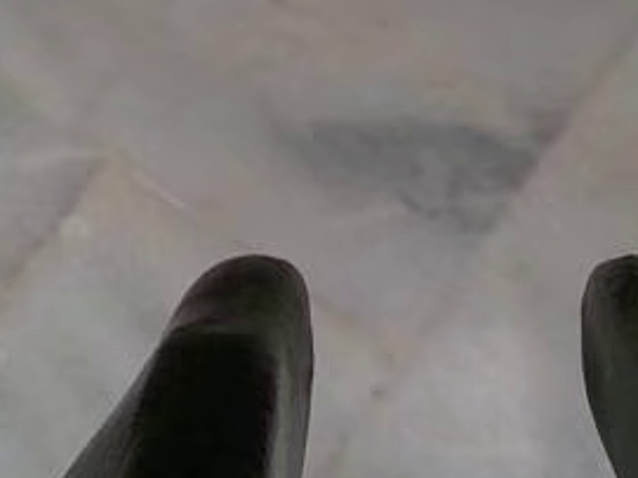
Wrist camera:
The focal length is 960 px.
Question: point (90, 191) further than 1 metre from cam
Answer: No

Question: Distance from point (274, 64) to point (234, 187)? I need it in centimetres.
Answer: Around 10.9 centimetres

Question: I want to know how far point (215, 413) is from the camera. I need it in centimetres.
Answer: Around 6.6 centimetres

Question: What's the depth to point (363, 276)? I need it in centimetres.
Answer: Around 70.4 centimetres

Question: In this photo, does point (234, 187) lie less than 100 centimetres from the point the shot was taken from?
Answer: Yes

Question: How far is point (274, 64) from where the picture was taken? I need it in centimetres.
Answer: Around 76.2 centimetres

